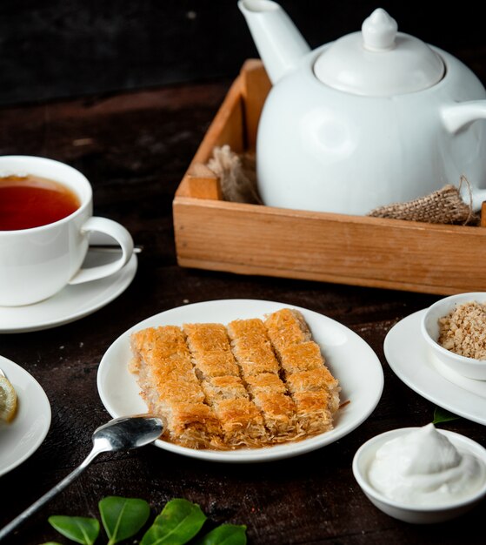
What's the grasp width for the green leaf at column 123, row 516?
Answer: around 2.9 cm
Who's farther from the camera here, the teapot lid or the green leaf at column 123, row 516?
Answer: the teapot lid
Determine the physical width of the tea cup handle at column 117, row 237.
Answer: around 3.9 cm
